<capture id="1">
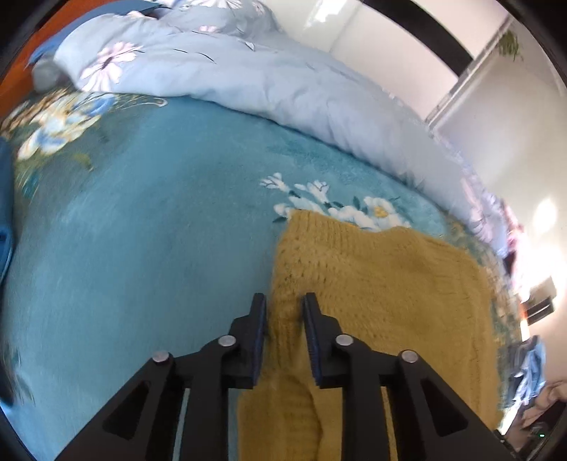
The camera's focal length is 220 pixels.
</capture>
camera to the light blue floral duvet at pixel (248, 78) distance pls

~0.256 meters

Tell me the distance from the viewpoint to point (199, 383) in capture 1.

~0.055 meters

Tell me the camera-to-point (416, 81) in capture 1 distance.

~1.056 meters

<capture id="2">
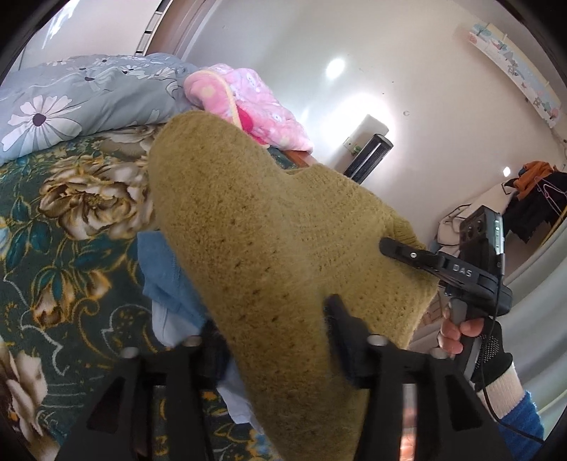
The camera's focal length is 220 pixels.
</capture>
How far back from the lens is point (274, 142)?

~0.572 meters

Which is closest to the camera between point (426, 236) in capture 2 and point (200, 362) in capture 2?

point (200, 362) in capture 2

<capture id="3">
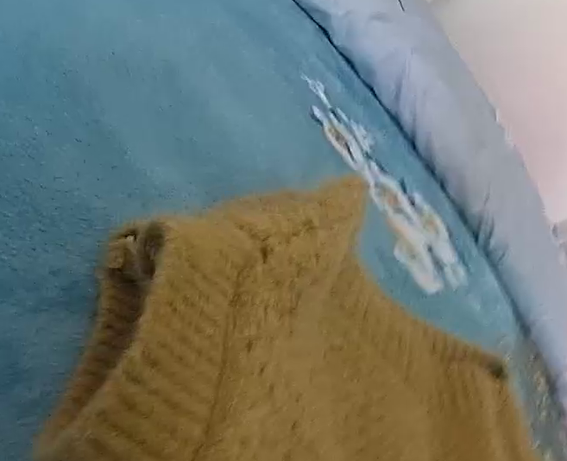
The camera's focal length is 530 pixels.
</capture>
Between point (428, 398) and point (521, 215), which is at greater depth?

point (521, 215)

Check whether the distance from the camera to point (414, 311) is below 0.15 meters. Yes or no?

no

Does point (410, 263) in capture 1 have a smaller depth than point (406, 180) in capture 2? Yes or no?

yes

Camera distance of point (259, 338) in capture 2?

~0.081 meters

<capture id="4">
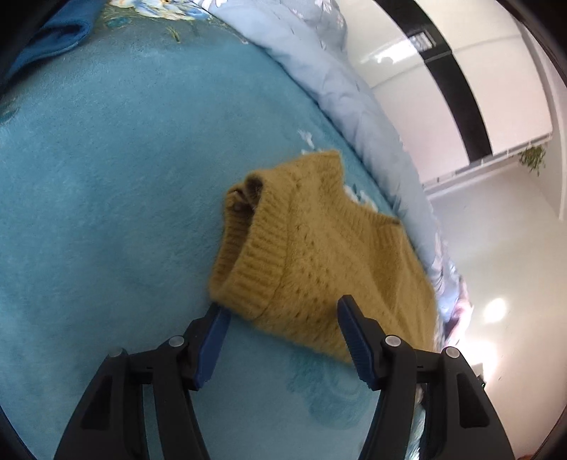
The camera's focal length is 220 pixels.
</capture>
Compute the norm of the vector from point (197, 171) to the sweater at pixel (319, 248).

~0.092 meters

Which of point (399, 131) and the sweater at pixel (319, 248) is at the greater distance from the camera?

point (399, 131)

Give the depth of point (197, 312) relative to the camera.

~0.102 meters

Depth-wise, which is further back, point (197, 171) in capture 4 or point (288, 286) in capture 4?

point (197, 171) in capture 4

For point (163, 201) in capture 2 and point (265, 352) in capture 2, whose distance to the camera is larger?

point (163, 201) in capture 2

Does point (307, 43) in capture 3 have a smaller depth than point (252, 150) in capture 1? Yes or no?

no

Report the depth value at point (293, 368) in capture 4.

~0.134 meters

